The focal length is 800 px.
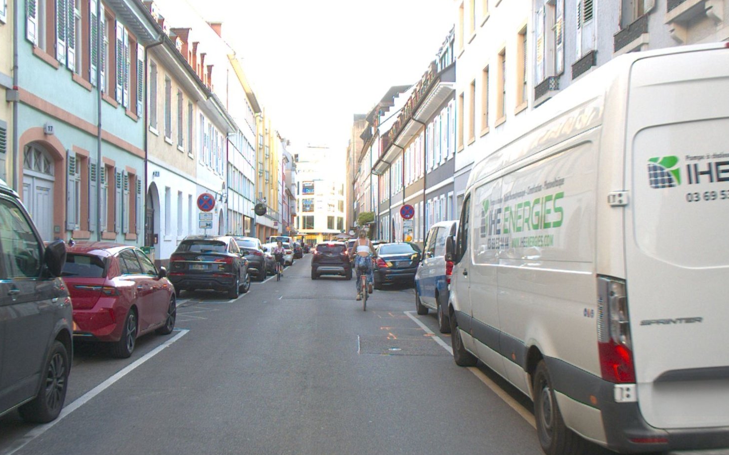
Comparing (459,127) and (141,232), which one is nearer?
(141,232)

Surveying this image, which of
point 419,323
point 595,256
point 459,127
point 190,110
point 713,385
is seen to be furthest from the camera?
point 190,110

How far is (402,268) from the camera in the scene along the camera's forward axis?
26124mm

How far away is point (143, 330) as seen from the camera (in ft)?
36.0

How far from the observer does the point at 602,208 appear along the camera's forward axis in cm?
467

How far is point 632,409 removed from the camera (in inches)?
174

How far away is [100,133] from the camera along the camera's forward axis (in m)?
20.7

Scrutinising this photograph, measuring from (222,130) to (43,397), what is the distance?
136 feet

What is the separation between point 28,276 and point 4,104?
9.78 metres

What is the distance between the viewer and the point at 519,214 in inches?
264

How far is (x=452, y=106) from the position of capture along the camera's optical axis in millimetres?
35094

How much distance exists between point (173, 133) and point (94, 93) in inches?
431

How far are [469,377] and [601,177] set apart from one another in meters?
4.99

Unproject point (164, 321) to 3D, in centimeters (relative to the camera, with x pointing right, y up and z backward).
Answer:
(-312, -141, -1243)

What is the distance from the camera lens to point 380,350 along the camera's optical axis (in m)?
11.4

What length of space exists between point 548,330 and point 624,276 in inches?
56.1

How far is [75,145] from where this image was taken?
744 inches

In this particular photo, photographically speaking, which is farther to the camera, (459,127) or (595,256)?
(459,127)

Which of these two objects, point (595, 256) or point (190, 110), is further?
point (190, 110)

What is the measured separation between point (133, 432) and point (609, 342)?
13.0 feet

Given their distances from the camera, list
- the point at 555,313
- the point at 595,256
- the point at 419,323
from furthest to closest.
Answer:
the point at 419,323, the point at 555,313, the point at 595,256

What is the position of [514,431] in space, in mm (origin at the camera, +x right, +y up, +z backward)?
(1241, -1613, -6640)

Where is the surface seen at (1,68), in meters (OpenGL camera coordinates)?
(-6.63, 2.76, -14.52)
